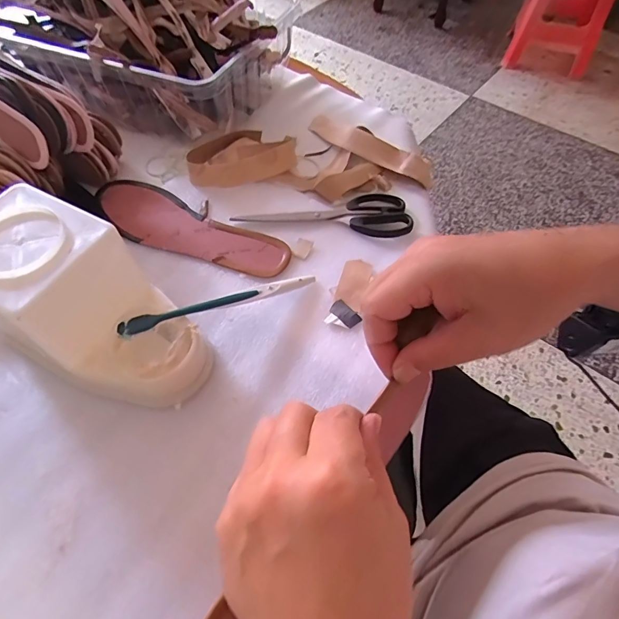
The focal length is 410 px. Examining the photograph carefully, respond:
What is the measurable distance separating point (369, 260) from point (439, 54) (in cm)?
194.8

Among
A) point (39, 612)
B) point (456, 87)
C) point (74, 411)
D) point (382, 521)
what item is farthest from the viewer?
point (456, 87)

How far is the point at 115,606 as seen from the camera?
27.6 cm

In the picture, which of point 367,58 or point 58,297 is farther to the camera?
point 367,58

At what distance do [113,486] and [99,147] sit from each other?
14.93 inches

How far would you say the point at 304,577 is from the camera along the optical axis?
0.544 feet

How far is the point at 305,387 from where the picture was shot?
36.4 cm

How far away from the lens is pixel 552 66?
6.261 feet

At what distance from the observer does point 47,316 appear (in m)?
0.286

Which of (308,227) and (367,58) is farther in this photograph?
(367,58)

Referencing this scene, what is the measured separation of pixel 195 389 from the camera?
1.164 feet

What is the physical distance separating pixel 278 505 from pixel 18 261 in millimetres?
254

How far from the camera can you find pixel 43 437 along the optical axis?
1.103ft

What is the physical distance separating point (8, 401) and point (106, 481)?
124mm

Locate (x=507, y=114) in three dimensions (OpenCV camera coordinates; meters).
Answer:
(0.822, -0.809, 1.698)

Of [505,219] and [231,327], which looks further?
[505,219]

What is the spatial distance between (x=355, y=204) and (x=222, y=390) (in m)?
0.260

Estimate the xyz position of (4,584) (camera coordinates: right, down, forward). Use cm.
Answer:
(-21.1, 19.0, 28.2)

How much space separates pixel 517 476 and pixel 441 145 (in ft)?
4.683

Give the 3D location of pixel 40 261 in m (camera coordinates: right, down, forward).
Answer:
(-0.192, -0.034, 0.291)

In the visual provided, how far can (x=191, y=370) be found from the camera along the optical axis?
0.335 meters

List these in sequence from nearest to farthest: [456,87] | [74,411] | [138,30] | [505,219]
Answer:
[74,411]
[138,30]
[505,219]
[456,87]

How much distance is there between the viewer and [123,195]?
48.6 centimetres
